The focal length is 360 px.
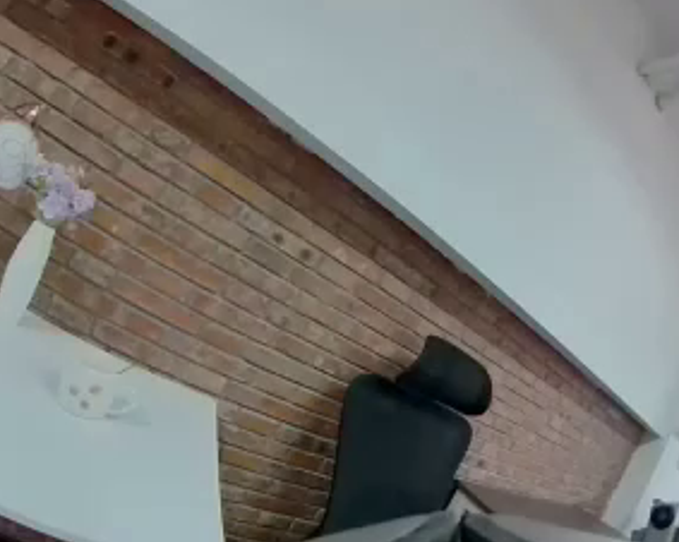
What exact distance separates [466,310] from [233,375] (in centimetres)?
76.2

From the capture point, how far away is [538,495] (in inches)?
54.69

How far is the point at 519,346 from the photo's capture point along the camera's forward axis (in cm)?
127.2

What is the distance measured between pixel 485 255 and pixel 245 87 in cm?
77.5

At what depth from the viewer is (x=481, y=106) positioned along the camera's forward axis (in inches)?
39.57

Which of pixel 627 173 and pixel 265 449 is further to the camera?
pixel 627 173

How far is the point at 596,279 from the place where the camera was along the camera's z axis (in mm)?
1220

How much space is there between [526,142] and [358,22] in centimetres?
62.5

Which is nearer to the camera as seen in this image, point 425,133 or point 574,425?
point 425,133

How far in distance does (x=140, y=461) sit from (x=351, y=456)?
56.0 cm

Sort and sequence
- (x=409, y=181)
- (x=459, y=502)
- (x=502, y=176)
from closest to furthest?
(x=409, y=181) < (x=502, y=176) < (x=459, y=502)

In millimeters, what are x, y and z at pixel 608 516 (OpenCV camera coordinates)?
(1676, 1615, 1574)

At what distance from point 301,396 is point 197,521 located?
22.84 inches

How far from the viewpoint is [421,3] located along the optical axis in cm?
92.7

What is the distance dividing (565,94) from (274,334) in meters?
1.275

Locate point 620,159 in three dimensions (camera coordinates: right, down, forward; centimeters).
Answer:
(114.3, -53.8, 123.6)

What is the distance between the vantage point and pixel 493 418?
125.6 centimetres

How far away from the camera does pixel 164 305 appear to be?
36.15 inches

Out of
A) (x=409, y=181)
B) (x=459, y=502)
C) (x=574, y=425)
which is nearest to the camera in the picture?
(x=409, y=181)

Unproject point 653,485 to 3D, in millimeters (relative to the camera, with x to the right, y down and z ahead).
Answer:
(1981, 1388, 1490)

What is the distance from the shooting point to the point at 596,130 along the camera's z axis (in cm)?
117.9

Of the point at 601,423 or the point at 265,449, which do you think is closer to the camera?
the point at 265,449

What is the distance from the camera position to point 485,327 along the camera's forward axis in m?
1.217
